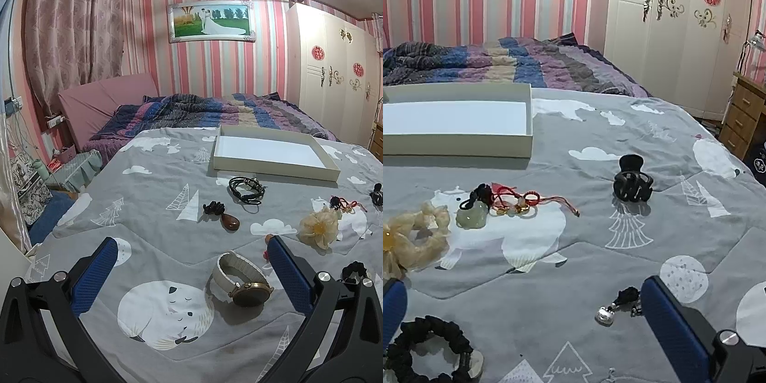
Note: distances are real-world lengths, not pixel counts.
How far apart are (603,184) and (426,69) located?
1657 millimetres

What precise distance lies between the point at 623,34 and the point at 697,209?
2345 millimetres

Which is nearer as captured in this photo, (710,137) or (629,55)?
(710,137)

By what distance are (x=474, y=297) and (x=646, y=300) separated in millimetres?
152

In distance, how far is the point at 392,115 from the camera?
446mm

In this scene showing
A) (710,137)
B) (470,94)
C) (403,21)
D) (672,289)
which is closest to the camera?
(672,289)

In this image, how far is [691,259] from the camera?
0.909 feet

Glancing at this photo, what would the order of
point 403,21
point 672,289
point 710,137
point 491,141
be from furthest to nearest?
1. point 403,21
2. point 710,137
3. point 491,141
4. point 672,289

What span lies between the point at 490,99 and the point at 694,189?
1.357 ft

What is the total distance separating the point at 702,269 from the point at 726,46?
2994 millimetres

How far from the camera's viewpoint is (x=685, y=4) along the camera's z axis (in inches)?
81.59

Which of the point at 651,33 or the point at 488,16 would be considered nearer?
the point at 651,33

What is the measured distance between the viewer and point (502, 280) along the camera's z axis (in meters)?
0.224

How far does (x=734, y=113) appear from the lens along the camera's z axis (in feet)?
7.018

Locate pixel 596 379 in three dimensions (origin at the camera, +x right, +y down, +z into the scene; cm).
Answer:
(2.2, 13.2, 17.0)

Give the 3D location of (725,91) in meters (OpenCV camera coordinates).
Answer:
(1.698, -1.071, 2.657)

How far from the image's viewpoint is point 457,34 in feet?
8.041

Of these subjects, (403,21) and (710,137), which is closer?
(710,137)

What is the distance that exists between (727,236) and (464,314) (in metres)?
0.305

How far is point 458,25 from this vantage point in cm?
239.5

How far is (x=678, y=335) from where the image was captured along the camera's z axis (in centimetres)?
8.1

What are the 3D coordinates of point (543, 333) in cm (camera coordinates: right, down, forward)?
(-2.0, 10.6, 19.3)

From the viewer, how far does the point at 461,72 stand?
142.4cm
